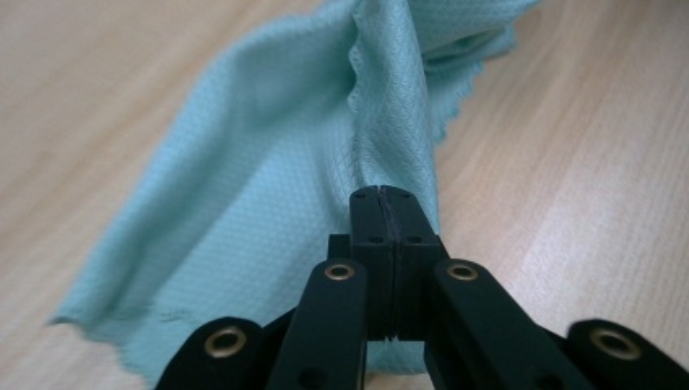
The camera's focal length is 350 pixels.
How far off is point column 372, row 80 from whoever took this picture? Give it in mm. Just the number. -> 106
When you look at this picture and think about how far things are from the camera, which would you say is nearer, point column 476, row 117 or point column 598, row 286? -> point column 598, row 286
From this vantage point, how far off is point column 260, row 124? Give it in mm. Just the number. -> 119
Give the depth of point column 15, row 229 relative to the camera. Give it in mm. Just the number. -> 129
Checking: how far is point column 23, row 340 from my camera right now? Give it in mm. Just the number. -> 115
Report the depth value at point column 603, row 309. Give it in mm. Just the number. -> 118
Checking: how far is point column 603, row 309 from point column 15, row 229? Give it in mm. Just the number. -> 211
